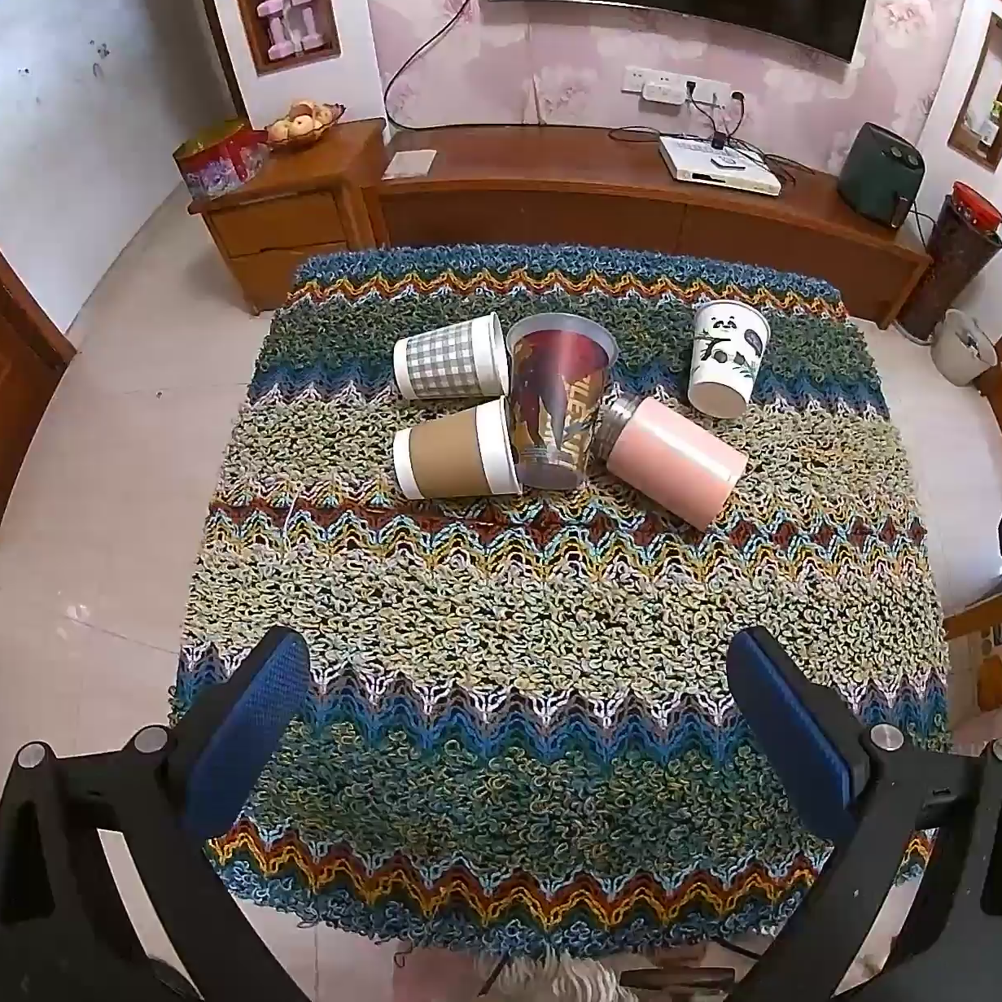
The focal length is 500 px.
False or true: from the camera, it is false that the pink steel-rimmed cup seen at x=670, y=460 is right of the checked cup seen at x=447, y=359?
false
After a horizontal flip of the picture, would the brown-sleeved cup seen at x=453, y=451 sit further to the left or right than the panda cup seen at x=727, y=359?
right
